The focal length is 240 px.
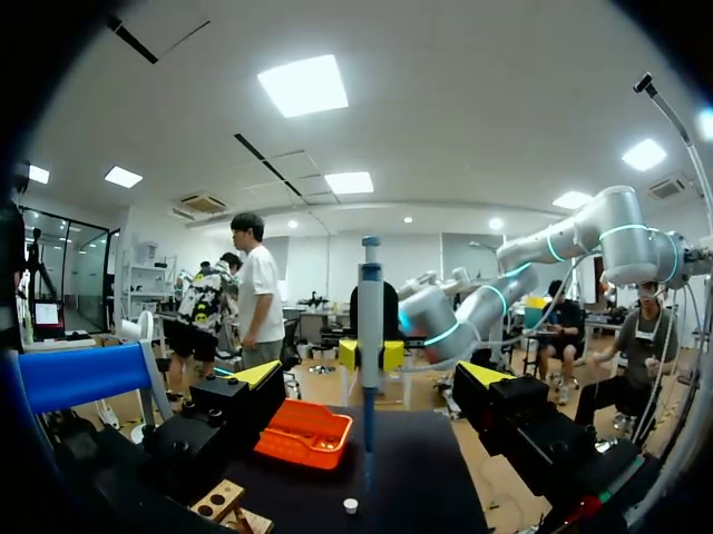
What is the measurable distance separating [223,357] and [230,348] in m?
0.27

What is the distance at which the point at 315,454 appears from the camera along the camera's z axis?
0.35 m

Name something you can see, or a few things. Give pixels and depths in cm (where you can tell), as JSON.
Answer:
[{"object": "orange tray", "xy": [303, 435]}, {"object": "pipette", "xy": [370, 335], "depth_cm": 21.1}]

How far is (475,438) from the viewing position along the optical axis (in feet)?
4.50

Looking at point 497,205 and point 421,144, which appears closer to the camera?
point 421,144

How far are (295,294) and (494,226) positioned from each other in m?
4.78

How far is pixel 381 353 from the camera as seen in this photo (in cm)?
21.7

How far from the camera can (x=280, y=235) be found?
218.41 inches

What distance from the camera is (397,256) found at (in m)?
5.26

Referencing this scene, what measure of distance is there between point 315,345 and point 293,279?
2616mm

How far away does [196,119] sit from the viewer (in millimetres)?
1357

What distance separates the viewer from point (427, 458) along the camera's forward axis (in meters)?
0.39

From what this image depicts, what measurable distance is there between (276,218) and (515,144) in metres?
4.09

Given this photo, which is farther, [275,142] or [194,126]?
[275,142]

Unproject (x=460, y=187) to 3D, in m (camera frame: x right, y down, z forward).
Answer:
(1.375, -1.343, 3.122)

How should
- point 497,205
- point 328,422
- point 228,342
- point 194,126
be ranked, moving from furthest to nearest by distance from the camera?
point 497,205, point 228,342, point 194,126, point 328,422

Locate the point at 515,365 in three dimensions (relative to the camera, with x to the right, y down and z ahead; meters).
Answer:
(2.149, 1.270, 2.789)

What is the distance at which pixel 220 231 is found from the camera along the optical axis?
4.80 metres
